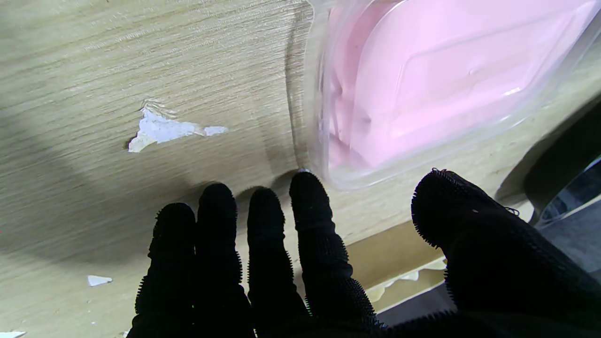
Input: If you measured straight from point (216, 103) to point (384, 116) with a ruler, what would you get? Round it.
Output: 9 centimeters
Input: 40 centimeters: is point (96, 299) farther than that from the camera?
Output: no
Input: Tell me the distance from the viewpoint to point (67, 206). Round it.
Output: 11 centimeters
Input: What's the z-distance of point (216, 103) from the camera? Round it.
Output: 10 centimeters
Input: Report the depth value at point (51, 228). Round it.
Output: 12 centimeters
